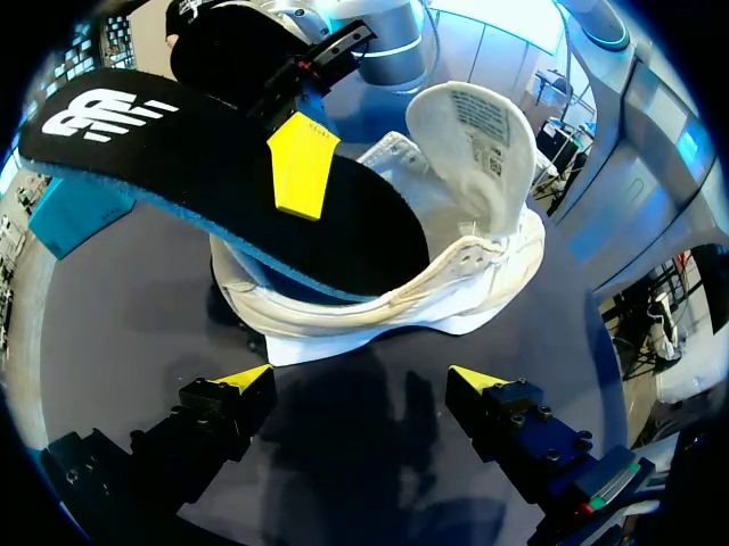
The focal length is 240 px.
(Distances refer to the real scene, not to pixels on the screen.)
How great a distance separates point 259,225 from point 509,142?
0.107m

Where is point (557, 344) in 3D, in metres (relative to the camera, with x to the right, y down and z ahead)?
(0.212, 0.071, 0.191)

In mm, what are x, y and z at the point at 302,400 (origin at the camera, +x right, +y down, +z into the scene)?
(-45, 92, 160)

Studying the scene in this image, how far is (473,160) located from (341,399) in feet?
0.583

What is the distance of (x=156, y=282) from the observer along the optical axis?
19.3 centimetres

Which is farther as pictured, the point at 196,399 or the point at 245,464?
the point at 245,464

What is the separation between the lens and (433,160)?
0.122 meters

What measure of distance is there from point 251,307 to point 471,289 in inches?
5.26

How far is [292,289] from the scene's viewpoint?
0.109 metres

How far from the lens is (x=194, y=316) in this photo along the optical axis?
7.17 inches

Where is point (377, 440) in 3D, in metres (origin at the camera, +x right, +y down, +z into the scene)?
(0.011, 0.120, 0.149)

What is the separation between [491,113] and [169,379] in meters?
0.292

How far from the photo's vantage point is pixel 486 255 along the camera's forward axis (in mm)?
110

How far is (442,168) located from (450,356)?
144 millimetres

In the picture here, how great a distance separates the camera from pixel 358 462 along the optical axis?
140 millimetres

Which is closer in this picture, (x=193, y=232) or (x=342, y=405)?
(x=342, y=405)

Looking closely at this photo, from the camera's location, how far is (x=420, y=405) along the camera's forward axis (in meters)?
0.164

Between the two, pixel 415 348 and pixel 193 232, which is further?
pixel 193 232

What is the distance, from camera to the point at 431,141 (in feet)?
0.366

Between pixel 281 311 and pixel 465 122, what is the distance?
0.126 m

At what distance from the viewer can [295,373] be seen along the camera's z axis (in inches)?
6.69

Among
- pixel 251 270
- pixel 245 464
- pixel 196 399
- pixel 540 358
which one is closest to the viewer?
pixel 196 399

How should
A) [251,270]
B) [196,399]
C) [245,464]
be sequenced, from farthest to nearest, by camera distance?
1. [245,464]
2. [251,270]
3. [196,399]
